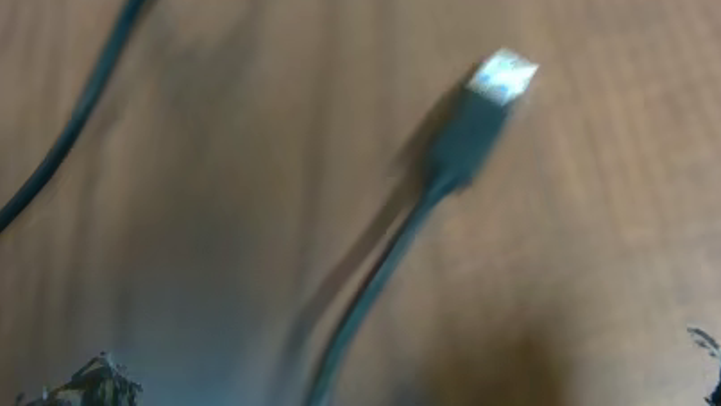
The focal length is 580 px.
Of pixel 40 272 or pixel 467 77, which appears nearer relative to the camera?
pixel 467 77

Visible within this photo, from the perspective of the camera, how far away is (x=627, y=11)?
152 mm

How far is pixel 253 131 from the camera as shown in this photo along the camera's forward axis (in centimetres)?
17.8

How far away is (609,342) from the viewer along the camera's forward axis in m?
0.133

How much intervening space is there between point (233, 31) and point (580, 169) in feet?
0.381

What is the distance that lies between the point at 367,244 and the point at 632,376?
73mm

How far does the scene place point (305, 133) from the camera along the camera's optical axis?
0.566 feet

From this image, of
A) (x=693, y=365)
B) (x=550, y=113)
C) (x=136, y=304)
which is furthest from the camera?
(x=136, y=304)

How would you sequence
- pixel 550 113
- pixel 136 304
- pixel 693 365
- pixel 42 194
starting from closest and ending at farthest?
pixel 693 365 < pixel 550 113 < pixel 136 304 < pixel 42 194

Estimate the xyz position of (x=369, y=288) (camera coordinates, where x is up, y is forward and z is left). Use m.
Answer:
(-0.023, 0.154, -0.003)

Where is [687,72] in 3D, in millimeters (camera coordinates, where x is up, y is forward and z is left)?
(34, 143, -85)

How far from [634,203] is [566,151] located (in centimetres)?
2.2

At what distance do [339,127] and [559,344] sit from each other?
0.277 feet

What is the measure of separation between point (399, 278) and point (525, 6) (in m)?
0.084

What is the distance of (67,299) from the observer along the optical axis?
18.3 centimetres

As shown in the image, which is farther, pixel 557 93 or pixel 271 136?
pixel 271 136

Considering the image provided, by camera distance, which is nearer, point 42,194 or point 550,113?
point 550,113

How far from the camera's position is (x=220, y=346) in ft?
0.536

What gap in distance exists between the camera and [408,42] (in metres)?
0.170

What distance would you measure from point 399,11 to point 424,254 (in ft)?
0.243

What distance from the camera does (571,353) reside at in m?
0.135

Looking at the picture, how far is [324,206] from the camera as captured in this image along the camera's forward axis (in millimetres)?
164

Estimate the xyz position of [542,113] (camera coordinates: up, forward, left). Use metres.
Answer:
(0.024, 0.152, -0.049)
